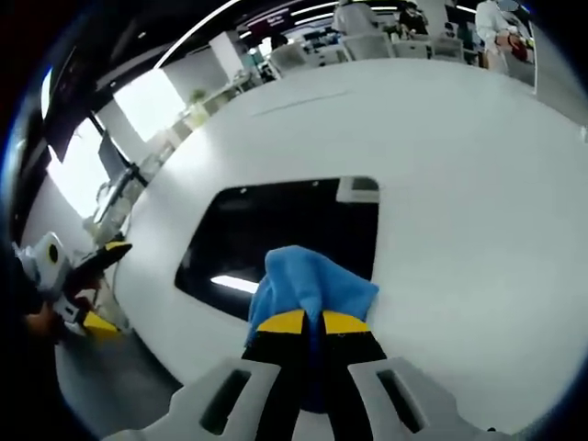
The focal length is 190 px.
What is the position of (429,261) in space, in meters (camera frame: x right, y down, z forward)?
(0.097, 0.028, 0.126)

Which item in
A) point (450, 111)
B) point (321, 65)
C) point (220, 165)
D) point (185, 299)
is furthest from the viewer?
point (321, 65)

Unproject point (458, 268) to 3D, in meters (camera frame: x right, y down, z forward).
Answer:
(0.119, 0.034, 0.112)

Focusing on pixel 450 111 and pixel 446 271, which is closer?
pixel 446 271

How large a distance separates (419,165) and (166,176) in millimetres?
659

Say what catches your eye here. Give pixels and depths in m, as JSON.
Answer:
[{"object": "table", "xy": [459, 165], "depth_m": 0.162}, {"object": "cloth", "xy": [310, 283], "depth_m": 0.119}]

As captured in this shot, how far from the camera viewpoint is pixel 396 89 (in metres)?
0.329

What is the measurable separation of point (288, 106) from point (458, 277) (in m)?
0.514

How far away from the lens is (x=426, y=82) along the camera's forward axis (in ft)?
1.084

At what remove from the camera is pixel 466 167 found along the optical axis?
157 millimetres

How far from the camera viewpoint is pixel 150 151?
10.488 feet

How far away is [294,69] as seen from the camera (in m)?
1.571

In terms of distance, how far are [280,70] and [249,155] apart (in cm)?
203.2

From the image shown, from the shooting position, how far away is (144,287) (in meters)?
0.227

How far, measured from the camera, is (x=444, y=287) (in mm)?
110

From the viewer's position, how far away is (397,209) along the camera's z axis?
0.162 meters

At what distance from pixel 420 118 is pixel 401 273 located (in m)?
0.259

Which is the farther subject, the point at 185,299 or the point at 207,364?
the point at 185,299
